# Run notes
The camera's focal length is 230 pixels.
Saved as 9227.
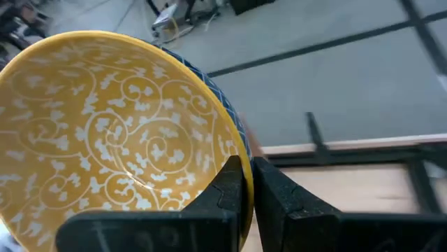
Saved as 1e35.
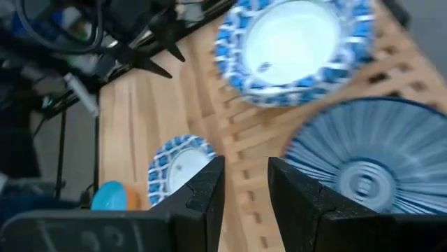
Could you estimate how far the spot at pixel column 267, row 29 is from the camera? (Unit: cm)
32.0 centimeters

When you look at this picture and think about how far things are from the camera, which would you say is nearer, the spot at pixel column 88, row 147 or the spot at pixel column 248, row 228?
the spot at pixel column 248, row 228

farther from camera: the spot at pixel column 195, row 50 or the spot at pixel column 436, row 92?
the spot at pixel column 195, row 50

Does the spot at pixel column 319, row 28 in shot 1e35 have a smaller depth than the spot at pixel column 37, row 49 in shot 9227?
no

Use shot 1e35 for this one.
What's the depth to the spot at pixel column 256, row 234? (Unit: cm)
26.3 centimeters

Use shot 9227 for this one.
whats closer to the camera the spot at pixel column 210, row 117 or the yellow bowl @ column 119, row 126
the spot at pixel column 210, row 117

